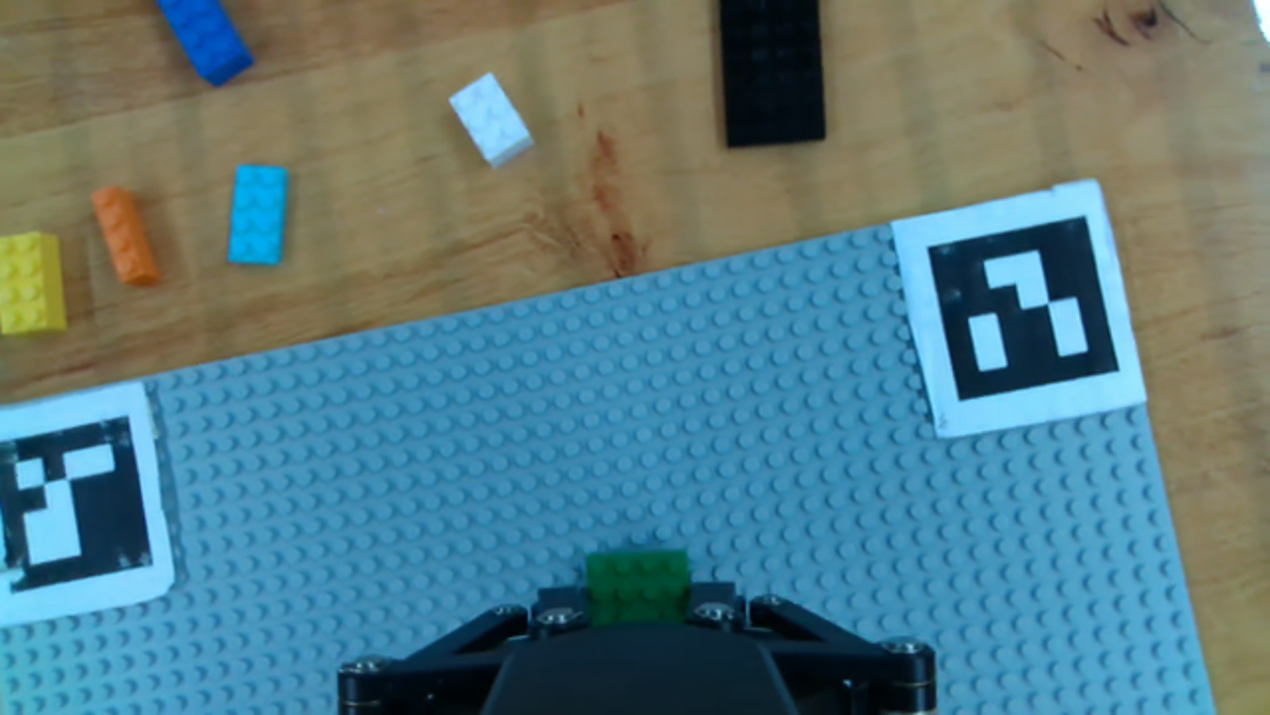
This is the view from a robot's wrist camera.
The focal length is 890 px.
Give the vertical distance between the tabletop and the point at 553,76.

approximately 0.0 cm

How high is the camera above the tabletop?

approximately 28.6 cm

